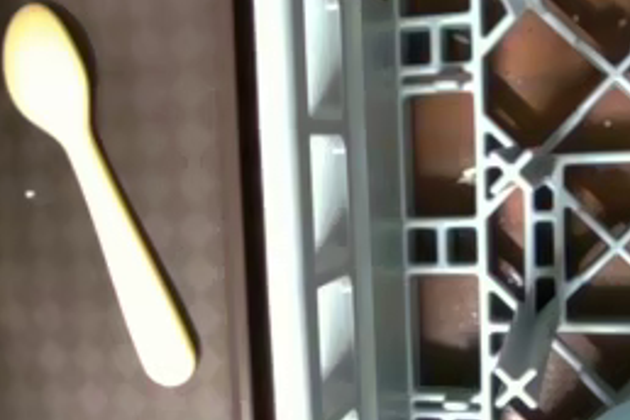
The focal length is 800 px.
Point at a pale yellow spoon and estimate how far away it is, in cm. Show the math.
Position in the image: (47, 72)
Endpoints: (16, 15), (191, 375)
Apparent size = sqrt((191 - 16)^2 + (375 - 15)^2) = 400 px
Real size: about 15.8 cm
Depth = focal length * real size / apparent size = 800 * 15.8 / 400 = 31.6 cm
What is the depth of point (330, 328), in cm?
21.1
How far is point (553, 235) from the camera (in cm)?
26.1
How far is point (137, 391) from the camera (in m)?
0.32
